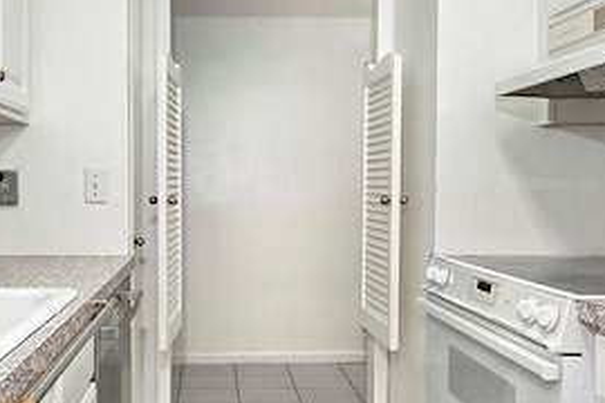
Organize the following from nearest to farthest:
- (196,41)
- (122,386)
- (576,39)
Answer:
(122,386), (576,39), (196,41)

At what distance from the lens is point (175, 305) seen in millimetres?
2782

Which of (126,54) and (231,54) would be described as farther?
(231,54)

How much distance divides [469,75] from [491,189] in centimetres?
37

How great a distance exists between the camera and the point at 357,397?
3.80 meters

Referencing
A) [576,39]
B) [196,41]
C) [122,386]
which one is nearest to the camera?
[122,386]

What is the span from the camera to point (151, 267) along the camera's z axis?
2.75m

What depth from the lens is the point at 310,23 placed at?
4.50 m

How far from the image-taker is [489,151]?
238cm

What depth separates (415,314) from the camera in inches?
99.9

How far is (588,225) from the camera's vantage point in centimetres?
242

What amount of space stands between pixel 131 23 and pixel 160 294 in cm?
94

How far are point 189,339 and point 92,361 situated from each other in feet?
9.82

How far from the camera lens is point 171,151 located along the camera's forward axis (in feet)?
8.74

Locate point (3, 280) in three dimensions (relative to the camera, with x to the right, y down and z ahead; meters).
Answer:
(-0.68, 0.18, 1.55)

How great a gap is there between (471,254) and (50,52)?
1.49m

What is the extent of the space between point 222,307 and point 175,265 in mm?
1647

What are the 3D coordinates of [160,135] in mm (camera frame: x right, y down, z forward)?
(-485, -220, 2382)

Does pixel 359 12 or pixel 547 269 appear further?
pixel 359 12

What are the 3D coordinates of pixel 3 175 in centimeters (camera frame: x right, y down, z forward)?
(-95, -8, 219)

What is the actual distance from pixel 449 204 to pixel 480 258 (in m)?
0.23

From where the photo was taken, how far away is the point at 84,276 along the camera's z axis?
66.0 inches

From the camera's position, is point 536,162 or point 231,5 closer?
point 536,162
